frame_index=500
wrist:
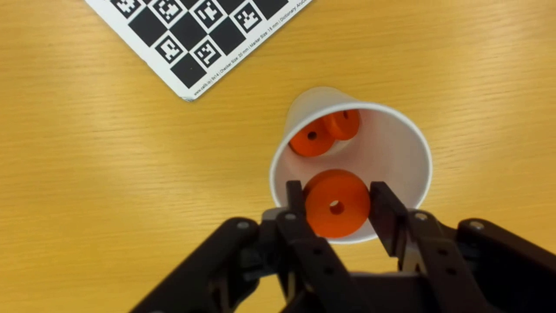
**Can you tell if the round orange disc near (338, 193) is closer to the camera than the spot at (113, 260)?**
Yes.

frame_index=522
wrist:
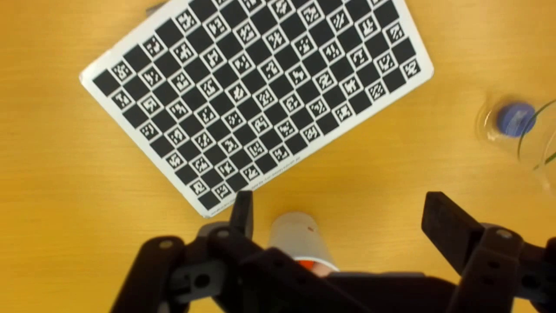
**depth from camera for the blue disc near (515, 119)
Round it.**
13 inches.

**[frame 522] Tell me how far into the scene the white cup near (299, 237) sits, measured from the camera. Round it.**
13 inches.

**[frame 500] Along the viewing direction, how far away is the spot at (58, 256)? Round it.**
13 inches.

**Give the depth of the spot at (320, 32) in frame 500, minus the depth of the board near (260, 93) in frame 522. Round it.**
-3 inches.

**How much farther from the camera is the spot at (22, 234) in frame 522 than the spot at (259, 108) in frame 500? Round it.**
5 inches.

